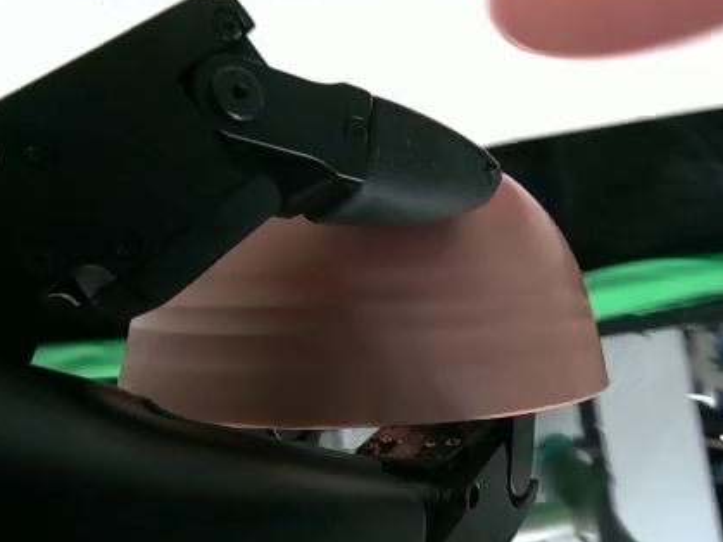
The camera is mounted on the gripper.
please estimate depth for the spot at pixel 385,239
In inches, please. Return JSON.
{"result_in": 4.7}
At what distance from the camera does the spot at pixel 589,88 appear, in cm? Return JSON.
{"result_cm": 43.6}
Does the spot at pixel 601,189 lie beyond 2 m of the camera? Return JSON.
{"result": false}
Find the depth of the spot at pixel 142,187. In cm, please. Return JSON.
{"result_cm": 7.9}
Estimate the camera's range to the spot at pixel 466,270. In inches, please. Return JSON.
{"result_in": 4.8}
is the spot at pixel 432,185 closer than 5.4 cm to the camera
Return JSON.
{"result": false}
